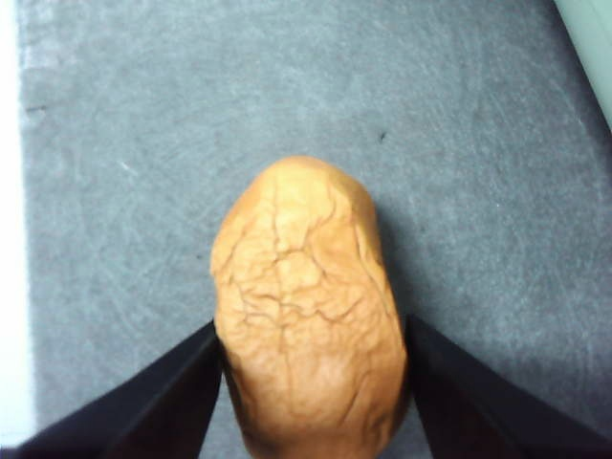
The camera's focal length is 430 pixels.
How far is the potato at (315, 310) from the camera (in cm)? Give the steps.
Physical size ≈ 4.4 cm
Opposite edges: (216, 331), (393, 295)
Apparent size = √((393 - 216)² + (331 - 295)²) = 181 px
Depth = focal length × physical size / apparent size = 430 × 4.4 / 181 = 10.5 cm
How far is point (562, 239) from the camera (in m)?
0.15
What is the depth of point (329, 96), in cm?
17.3
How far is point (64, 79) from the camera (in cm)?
18.5
